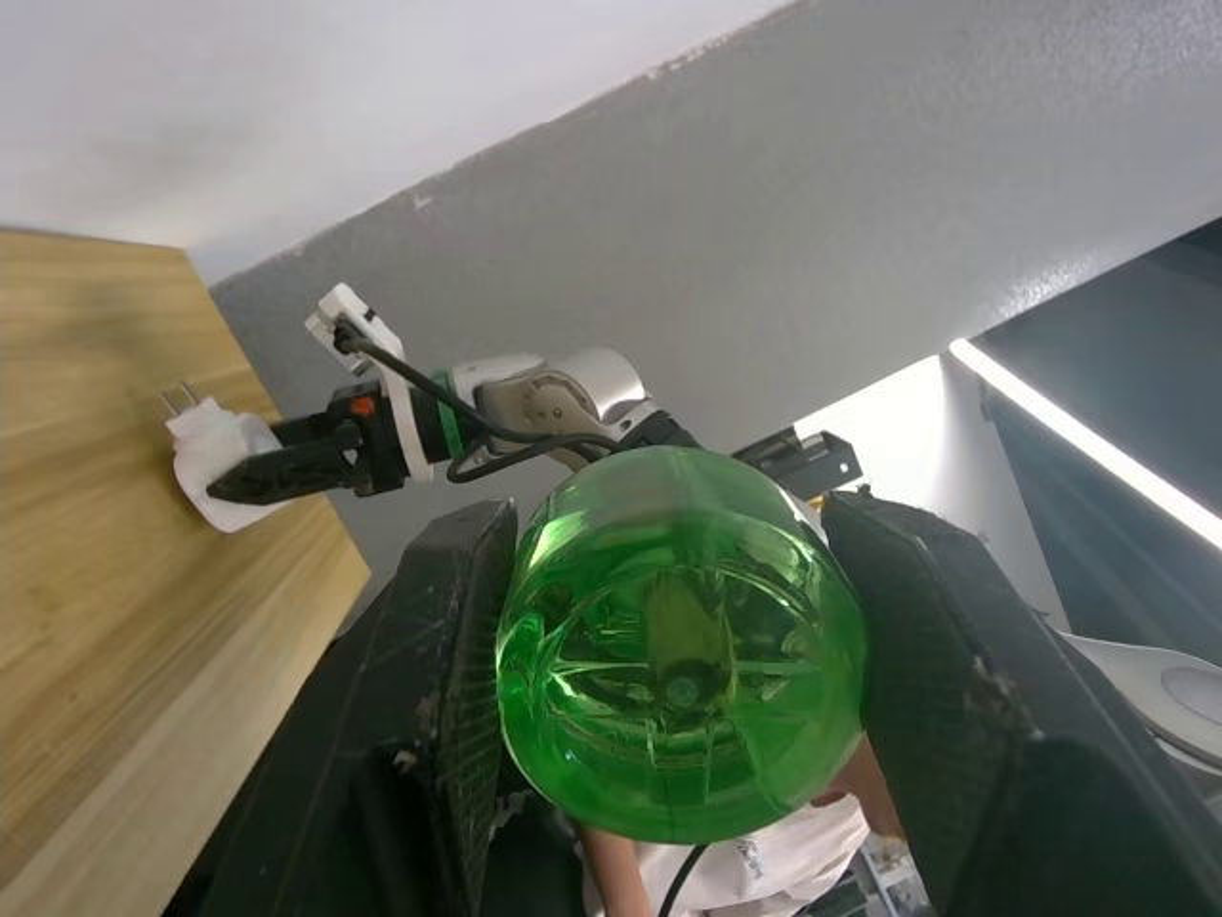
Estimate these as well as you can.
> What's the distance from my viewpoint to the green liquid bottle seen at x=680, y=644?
around 8.1 cm
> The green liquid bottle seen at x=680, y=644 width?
around 3.9 cm
